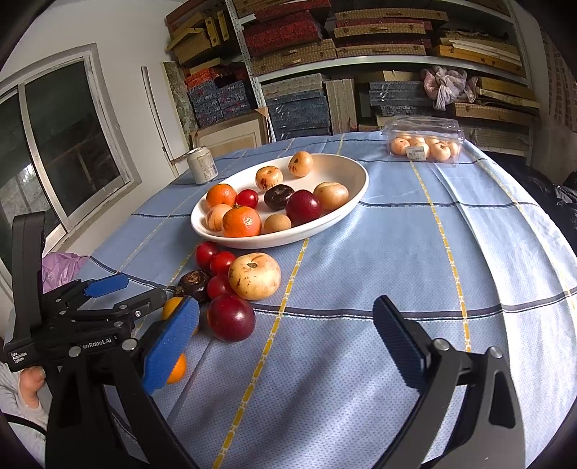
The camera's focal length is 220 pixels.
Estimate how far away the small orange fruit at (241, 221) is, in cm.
24.9
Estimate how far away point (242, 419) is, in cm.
11.3
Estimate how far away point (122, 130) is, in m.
1.025
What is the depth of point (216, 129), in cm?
141.3
